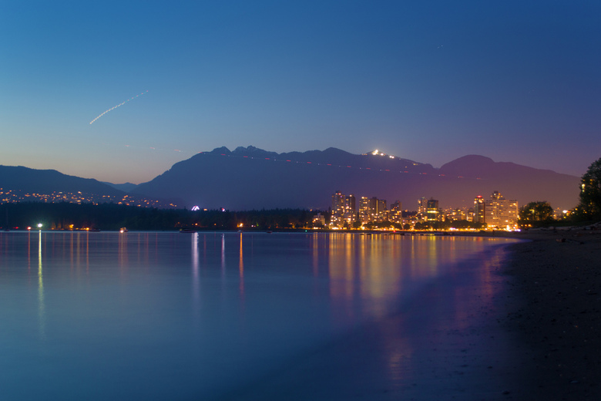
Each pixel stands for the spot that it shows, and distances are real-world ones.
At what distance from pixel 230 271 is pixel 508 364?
846 inches

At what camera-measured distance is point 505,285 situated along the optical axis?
1744 cm

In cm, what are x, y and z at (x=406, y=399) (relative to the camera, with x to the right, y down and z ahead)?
(142, 265, 606)

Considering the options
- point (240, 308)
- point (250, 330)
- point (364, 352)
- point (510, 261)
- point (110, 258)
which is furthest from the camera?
point (110, 258)

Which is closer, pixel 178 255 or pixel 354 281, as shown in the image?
pixel 354 281

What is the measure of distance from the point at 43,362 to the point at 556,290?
1356 cm

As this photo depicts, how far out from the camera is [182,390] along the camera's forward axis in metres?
7.32

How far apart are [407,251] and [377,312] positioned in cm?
3892

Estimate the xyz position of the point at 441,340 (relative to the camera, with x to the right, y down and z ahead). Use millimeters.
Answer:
(2946, 2914, 9453)

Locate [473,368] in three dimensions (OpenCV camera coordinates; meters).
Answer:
(2.69, 2.62, 7.07)

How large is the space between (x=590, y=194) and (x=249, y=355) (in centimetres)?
7405

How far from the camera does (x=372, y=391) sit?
655 cm

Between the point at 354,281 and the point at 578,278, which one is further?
the point at 354,281

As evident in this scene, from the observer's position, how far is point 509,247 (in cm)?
4800

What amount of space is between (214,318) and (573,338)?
29.4 feet

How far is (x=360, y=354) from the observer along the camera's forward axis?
898 centimetres

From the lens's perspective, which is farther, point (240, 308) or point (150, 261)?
point (150, 261)

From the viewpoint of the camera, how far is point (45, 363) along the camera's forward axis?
8820mm

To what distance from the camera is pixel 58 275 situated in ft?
78.0

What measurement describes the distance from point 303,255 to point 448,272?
20268 millimetres

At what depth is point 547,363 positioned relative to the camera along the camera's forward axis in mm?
6758

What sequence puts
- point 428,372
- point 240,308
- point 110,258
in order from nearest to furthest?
point 428,372, point 240,308, point 110,258

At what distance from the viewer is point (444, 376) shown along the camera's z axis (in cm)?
684
